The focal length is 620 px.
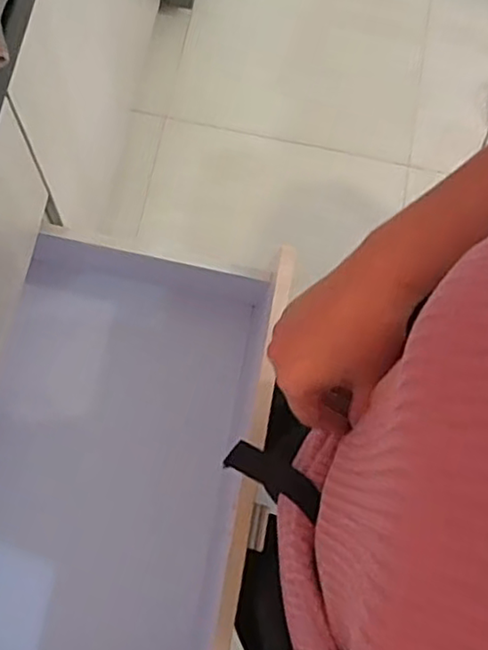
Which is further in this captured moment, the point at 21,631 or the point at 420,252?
the point at 21,631

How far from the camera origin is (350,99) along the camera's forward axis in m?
1.608

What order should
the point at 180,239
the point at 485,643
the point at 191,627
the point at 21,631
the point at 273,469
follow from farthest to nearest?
the point at 180,239 → the point at 191,627 → the point at 21,631 → the point at 273,469 → the point at 485,643

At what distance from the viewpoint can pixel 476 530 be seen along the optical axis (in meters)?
0.277

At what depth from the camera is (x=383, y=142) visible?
1.629m

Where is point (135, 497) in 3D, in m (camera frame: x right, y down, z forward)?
(-0.179, 0.271, 0.992)

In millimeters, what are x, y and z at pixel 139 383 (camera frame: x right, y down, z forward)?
(-175, 93, 1000)

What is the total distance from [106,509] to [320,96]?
3.783 ft

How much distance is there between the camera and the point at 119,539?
0.964 metres

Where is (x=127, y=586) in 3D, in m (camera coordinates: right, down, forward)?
(-0.181, 0.390, 0.944)

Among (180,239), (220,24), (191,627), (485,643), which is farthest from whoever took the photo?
(220,24)

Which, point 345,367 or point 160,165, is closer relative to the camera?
point 345,367

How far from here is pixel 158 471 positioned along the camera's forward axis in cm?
100.9

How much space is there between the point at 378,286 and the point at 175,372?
2.155ft

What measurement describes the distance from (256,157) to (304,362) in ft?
3.463

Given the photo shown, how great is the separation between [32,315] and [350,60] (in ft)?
3.627

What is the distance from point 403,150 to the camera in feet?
5.369

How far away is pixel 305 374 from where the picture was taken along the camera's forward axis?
0.413 metres

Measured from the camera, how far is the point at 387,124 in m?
1.625

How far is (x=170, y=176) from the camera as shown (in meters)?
1.319

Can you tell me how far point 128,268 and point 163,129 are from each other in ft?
1.748

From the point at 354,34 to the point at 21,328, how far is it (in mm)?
1161

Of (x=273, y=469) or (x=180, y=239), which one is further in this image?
(x=180, y=239)
